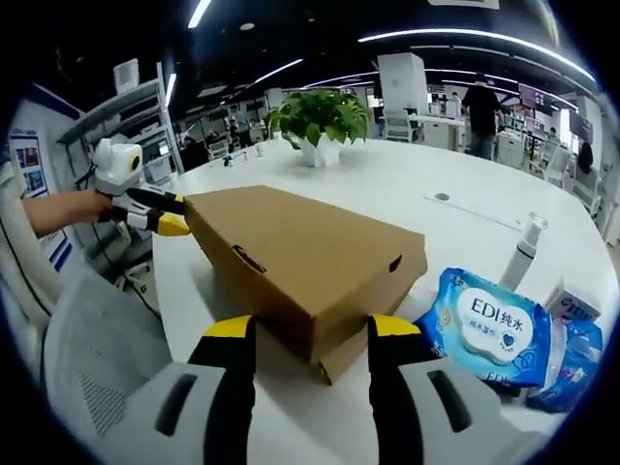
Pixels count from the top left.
the spot at (322, 343) depth estimate:
8.8 cm.
closer: the spot at (182, 172) or the spot at (285, 288):
The spot at (285, 288).
sensor-to-spot at (194, 289) distance:
29.5 cm.
nearest to cam (the spot at (227, 158)|the spot at (172, 306)):
The spot at (172, 306).
the spot at (423, 111) z distance from camera:
408.9 cm.
